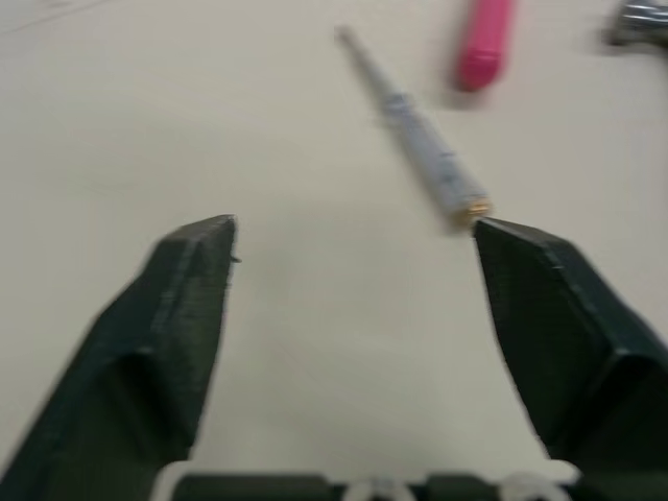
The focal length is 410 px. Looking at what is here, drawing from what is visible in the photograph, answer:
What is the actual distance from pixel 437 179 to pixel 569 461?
12.5 cm

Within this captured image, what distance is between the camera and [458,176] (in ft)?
0.566

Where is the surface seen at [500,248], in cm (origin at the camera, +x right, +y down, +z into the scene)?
(3.4, 0.0, 8.4)

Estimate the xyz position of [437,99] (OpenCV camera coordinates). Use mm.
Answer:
(51, -74, 199)

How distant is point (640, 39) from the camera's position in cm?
21.4

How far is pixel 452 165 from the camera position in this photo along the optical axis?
17.7 centimetres

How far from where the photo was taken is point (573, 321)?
0.062 metres

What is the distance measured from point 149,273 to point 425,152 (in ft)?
0.477

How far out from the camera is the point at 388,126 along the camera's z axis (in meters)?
0.193

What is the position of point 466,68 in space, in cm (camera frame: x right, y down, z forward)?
(6.2, -8.5, 19.0)

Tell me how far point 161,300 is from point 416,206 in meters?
0.125

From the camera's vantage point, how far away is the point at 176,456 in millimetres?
68

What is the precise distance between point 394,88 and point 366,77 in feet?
0.056

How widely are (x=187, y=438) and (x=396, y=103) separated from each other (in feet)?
0.579

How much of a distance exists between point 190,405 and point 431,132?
162 mm

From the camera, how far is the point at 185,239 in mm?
72

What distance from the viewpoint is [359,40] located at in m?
0.232

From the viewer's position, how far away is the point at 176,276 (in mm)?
64
